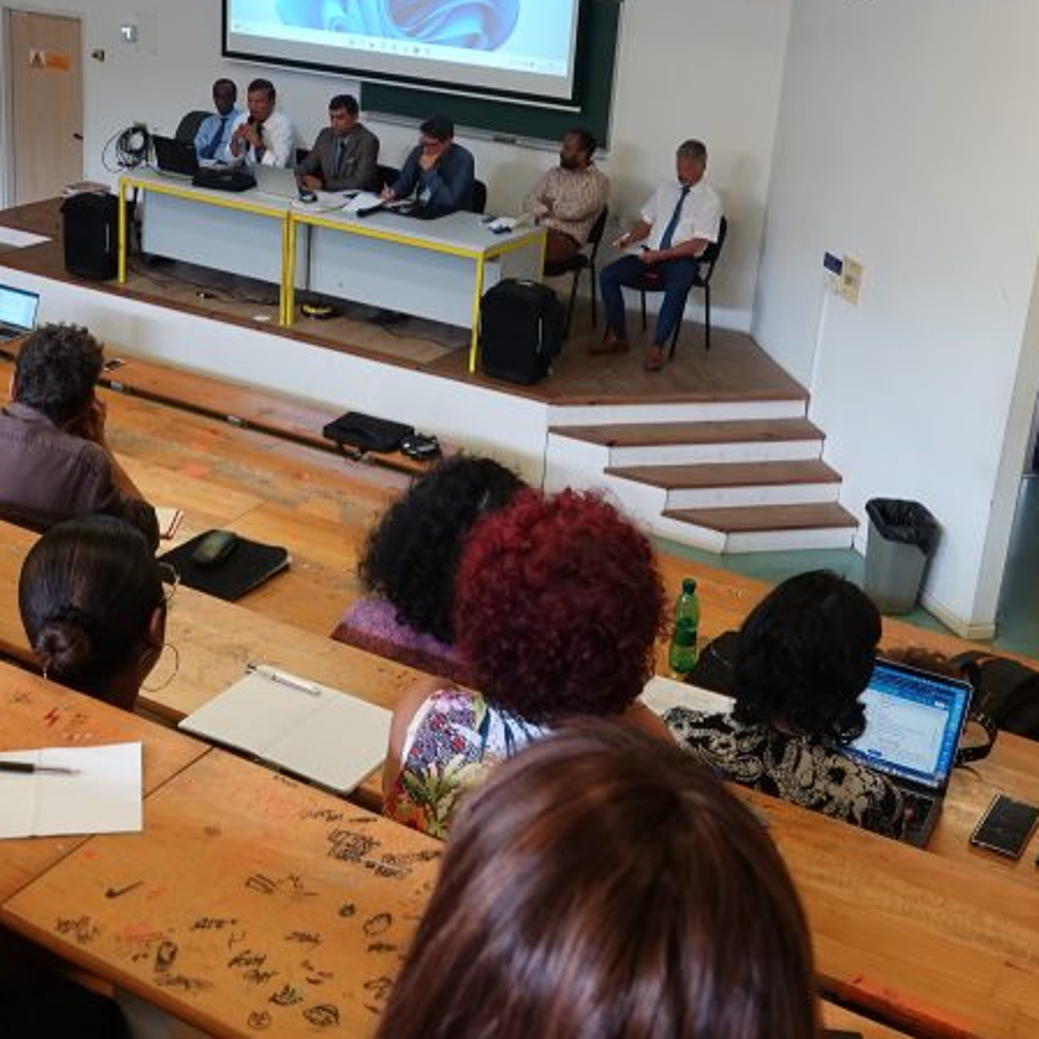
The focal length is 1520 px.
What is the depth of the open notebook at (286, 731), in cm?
215.4
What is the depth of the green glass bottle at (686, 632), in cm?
392.2
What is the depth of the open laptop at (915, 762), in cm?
296.1
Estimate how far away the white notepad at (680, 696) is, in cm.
299.0
